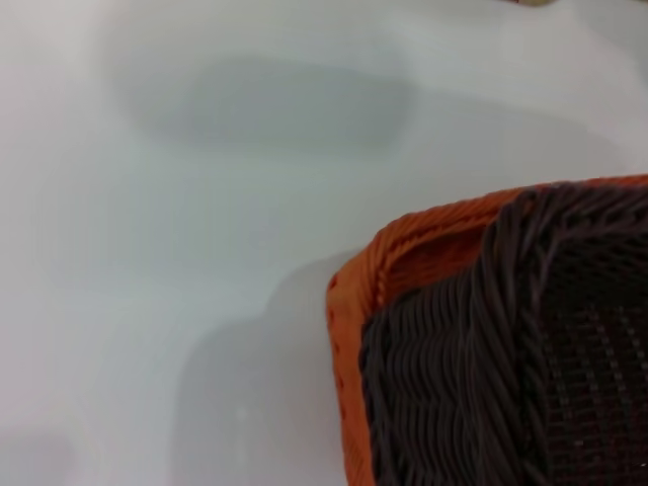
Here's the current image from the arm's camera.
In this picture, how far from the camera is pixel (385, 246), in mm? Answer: 271 mm.
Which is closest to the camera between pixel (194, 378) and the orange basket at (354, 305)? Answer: The orange basket at (354, 305) is closest.
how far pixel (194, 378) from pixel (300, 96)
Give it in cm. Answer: 16.7 cm or so.
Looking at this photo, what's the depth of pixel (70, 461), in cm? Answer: The depth is 30.6 cm.
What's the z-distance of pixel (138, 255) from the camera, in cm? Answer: I'd say 31.5 cm.
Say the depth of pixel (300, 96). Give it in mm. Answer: It's roughly 350 mm from the lens.
